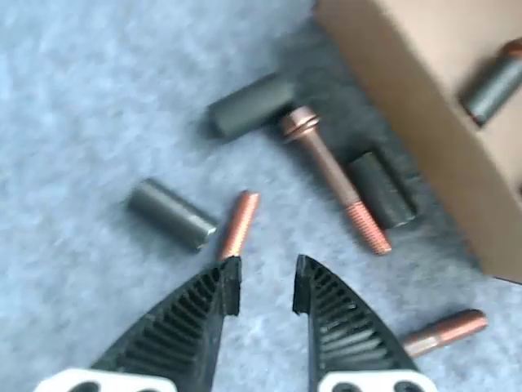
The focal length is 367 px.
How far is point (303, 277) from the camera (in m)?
0.112
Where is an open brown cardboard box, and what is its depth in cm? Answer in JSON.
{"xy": [408, 107], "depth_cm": 15.1}
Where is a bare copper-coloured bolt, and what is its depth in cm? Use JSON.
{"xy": [238, 223], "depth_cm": 15.7}
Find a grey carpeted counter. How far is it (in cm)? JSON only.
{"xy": [99, 82], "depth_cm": 16.0}
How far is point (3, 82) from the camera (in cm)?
15.5
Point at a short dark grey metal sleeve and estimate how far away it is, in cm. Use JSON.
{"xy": [172, 214], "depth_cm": 14.5}
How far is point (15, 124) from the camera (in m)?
0.155
